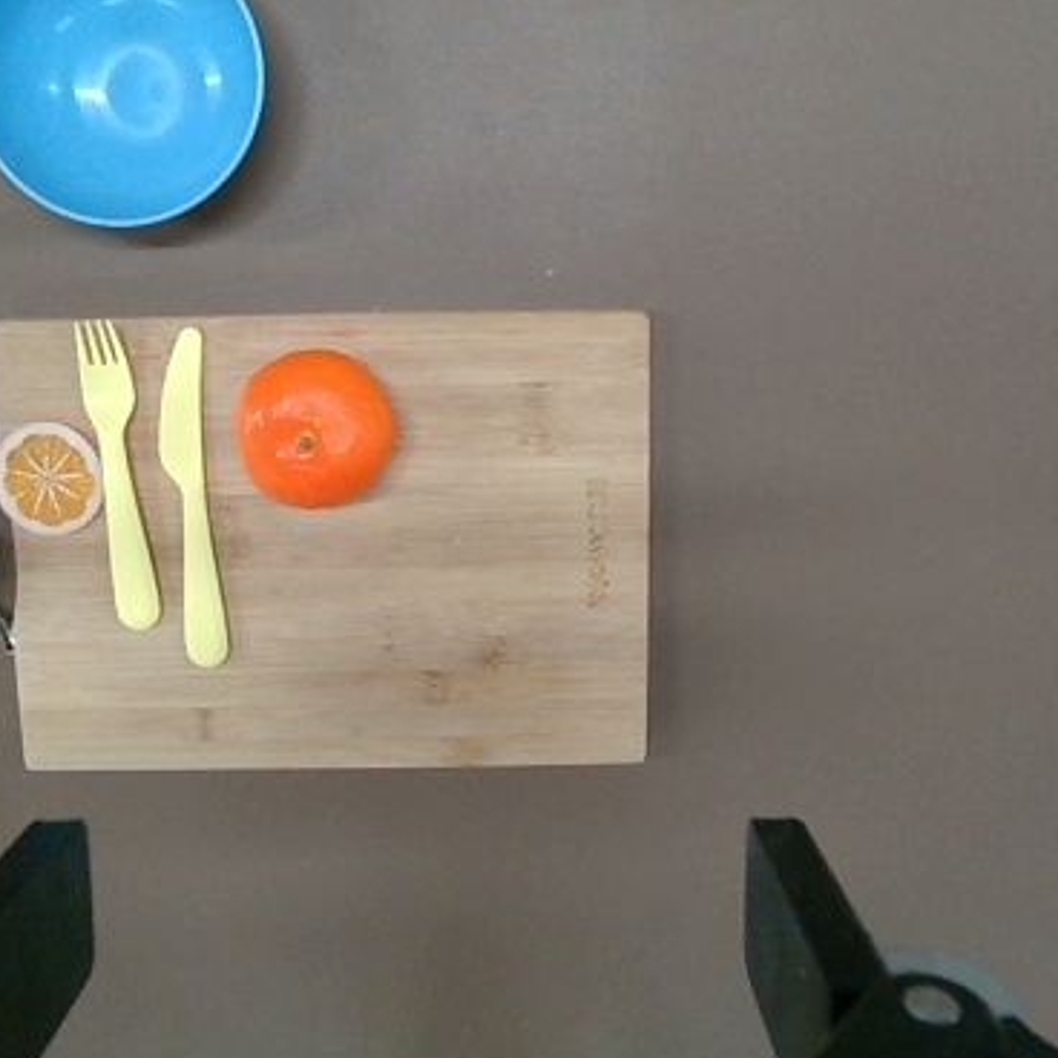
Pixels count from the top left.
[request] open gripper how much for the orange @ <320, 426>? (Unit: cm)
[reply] 7.2 cm
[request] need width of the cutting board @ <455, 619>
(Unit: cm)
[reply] 32.2 cm
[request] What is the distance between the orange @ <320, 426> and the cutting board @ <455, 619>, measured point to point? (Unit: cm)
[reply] 13.4 cm
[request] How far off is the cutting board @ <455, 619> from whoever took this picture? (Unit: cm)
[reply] 57.6 cm
